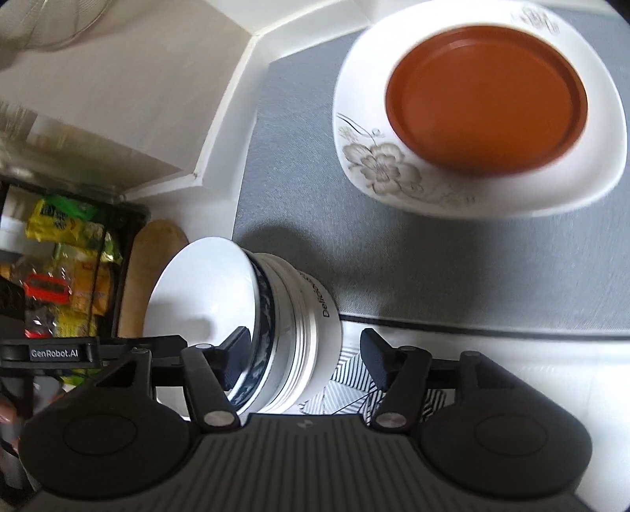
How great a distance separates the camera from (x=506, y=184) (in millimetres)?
153

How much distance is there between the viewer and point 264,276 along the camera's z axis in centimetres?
16.4

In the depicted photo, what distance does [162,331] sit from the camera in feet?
0.615

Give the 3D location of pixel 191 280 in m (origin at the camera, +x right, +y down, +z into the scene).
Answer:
(-0.083, 0.008, 0.188)

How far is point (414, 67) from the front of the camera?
0.202 metres

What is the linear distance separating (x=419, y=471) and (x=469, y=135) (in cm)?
21.1

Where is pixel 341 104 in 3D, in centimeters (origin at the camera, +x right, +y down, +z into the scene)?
(2.3, -13.2, 21.0)

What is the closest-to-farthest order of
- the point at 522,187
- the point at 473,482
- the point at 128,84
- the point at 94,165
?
1. the point at 473,482
2. the point at 522,187
3. the point at 128,84
4. the point at 94,165

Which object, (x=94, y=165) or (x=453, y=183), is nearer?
(x=453, y=183)

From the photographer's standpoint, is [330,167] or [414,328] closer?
[414,328]

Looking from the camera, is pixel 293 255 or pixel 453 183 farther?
pixel 293 255

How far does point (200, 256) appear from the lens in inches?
7.10

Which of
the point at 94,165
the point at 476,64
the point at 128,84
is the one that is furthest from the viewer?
the point at 94,165

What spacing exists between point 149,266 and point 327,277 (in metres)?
0.332

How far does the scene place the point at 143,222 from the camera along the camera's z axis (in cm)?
49.6

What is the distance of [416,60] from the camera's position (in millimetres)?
199

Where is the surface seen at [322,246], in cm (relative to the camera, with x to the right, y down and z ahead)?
(0.8, -1.8, 24.9)

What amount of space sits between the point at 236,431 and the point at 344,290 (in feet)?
0.589

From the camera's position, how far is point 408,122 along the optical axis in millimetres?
199

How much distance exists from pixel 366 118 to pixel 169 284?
195 millimetres

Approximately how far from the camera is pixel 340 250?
0.239 meters

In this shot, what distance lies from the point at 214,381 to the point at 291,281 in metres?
0.109

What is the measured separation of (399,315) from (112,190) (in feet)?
1.711
